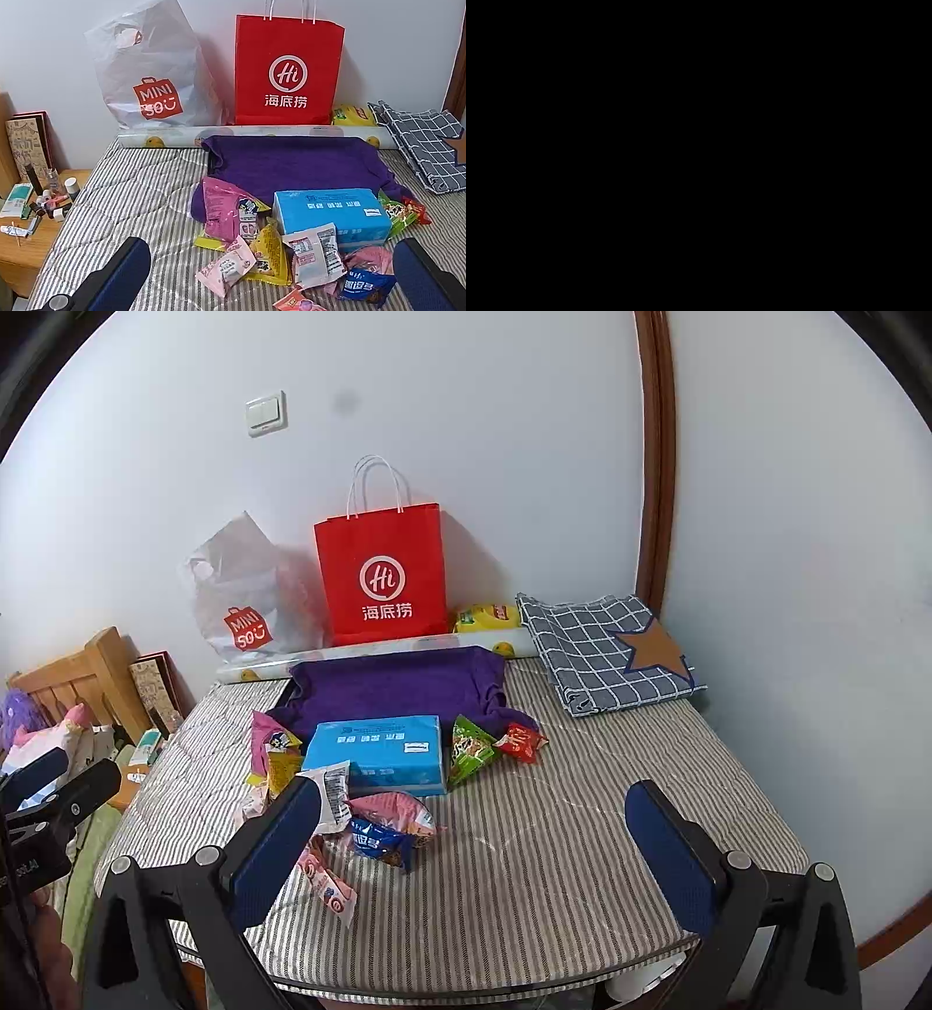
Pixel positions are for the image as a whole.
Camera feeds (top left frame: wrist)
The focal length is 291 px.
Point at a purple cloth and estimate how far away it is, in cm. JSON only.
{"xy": [296, 164], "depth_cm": 57.7}
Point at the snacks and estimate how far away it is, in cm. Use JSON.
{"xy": [306, 259], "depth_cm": 31.9}
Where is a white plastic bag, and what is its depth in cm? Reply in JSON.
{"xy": [152, 75], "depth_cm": 52.5}
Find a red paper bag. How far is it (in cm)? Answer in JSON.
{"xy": [289, 70], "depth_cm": 61.0}
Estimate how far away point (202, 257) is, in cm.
36.8
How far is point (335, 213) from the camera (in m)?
0.378
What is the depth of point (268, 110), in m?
0.655
